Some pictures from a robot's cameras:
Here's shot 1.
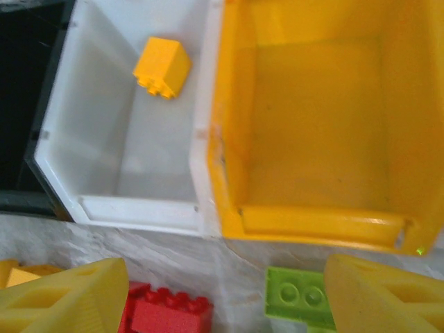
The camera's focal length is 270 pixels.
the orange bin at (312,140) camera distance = 21.0 cm
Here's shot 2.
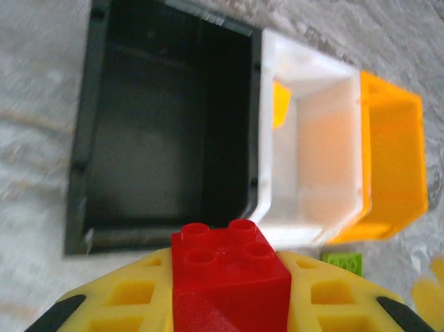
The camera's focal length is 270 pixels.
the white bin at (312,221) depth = 29.3 cm
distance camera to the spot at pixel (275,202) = 30.1 cm
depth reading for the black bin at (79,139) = 14.4 cm
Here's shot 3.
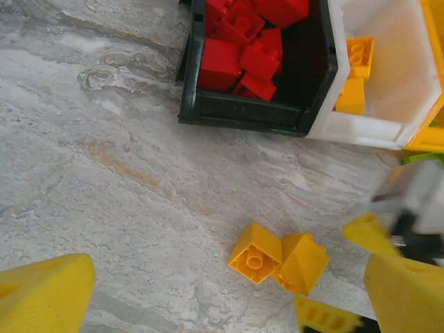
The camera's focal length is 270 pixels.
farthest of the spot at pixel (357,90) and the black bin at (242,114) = the spot at pixel (357,90)
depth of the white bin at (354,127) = 26.3 cm
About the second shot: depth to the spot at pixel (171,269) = 7.6 cm
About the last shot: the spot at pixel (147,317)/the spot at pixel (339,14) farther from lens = the spot at pixel (339,14)
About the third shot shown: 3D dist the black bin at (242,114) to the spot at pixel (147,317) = 17.4 cm
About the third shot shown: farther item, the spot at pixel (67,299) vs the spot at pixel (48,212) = the spot at pixel (48,212)
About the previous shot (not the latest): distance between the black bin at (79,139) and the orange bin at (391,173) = 35.2 cm
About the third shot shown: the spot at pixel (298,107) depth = 24.0 cm
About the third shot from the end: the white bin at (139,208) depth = 19.1 cm
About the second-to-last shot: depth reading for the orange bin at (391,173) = 34.3 cm
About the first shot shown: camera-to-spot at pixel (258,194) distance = 20.9 cm
